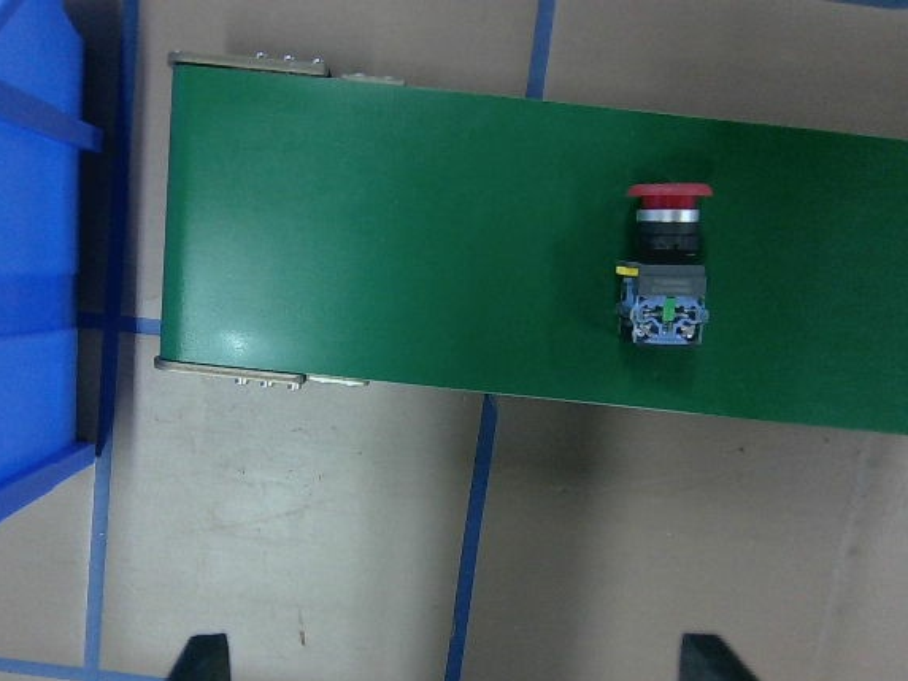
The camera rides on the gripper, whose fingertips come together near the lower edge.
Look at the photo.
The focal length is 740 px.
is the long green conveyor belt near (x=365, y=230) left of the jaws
yes
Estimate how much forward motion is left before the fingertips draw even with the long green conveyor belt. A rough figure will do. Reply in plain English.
It's 0.23 m.
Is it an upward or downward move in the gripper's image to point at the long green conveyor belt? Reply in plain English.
Needs to go up.
